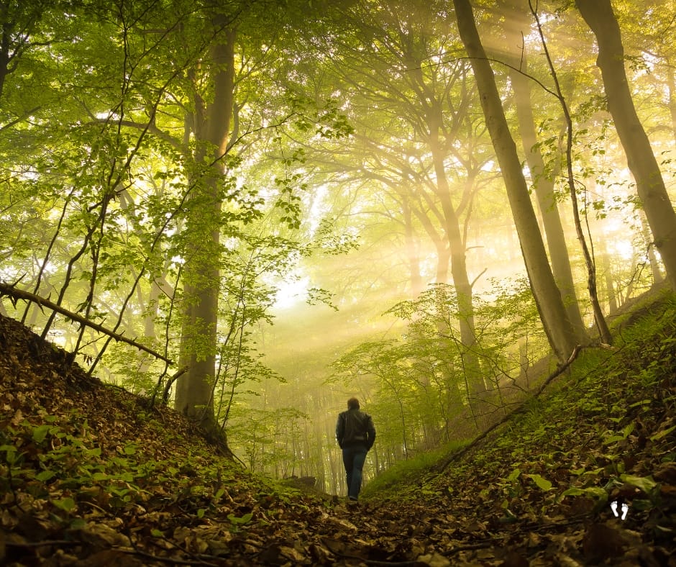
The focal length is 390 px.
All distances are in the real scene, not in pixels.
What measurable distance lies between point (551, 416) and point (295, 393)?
19762mm

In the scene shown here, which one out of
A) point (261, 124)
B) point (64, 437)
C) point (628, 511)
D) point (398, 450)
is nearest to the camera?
point (628, 511)

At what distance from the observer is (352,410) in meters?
7.07

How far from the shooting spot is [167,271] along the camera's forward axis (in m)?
6.96

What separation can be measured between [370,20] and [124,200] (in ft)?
47.7

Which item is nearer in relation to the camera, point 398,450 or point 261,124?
point 261,124

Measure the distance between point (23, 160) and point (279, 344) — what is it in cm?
1402

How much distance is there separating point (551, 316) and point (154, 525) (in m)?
5.97

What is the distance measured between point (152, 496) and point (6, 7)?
32.3 feet

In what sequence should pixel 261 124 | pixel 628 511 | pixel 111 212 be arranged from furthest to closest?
1. pixel 261 124
2. pixel 111 212
3. pixel 628 511

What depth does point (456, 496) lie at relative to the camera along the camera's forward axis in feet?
13.3

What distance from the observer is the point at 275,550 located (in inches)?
69.7

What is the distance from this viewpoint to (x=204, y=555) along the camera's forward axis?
1.69 meters

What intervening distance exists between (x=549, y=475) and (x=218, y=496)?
2.42 meters

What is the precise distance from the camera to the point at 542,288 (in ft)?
20.5

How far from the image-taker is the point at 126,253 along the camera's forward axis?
5.66 meters

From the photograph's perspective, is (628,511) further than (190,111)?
No

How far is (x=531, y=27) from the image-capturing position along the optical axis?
34.7 ft

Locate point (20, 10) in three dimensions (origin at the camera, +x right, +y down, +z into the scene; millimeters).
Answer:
(-5912, -5081, 7227)

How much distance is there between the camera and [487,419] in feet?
30.7

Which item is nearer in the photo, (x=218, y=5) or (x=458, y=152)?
(x=218, y=5)

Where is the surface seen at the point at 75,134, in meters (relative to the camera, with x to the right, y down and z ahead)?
(-3.60, -2.05, 5.34)

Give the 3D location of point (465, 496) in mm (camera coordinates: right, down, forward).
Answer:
(1252, 2091, 3807)
